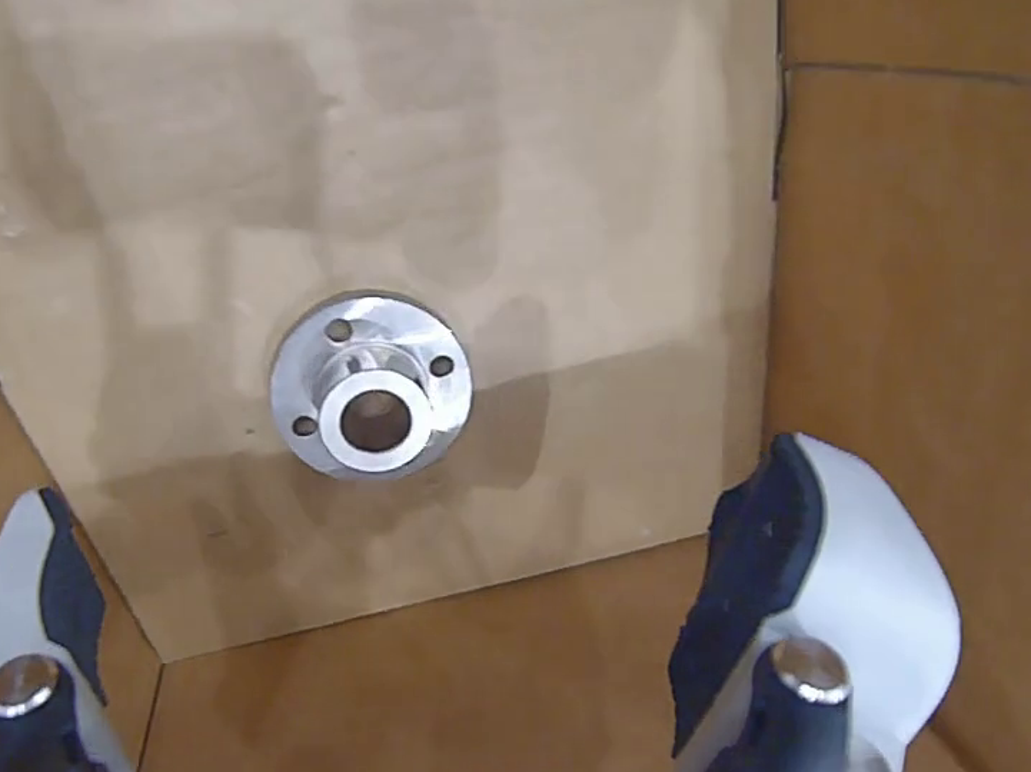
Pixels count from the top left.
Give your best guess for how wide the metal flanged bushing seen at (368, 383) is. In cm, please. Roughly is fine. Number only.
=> 6
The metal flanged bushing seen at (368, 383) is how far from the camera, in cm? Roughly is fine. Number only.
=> 17
